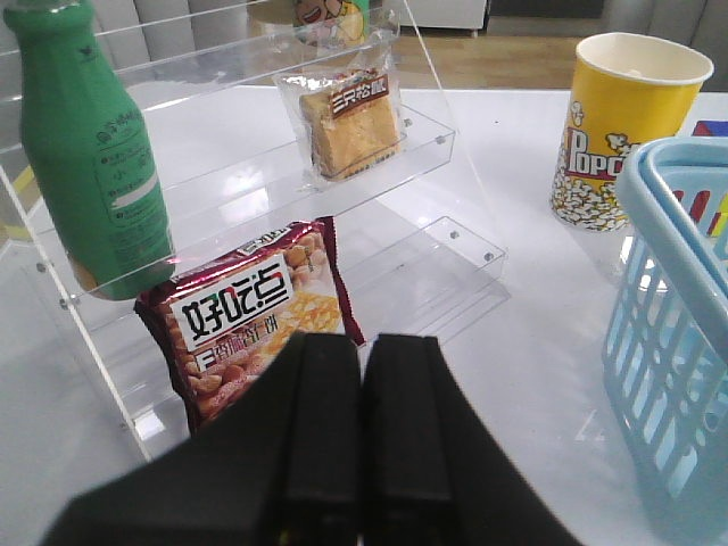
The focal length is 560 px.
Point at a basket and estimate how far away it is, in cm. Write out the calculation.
Location: (666, 346)
Edges: (665, 139), (665, 518)
Size in pixels = 518 - 139 = 379 px
Real size: about 24.6 cm
Distance from the camera = focal length * real size / size in pixels = 560 * 24.6 / 379 = 36.3 cm
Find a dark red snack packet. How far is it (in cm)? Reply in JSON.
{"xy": [221, 319], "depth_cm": 35.7}
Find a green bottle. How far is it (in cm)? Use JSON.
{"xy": [84, 139], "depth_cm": 30.0}
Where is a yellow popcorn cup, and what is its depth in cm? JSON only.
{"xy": [638, 82], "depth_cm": 48.7}
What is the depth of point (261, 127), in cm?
78.2
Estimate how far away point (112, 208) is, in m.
0.33
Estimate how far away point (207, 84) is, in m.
0.40
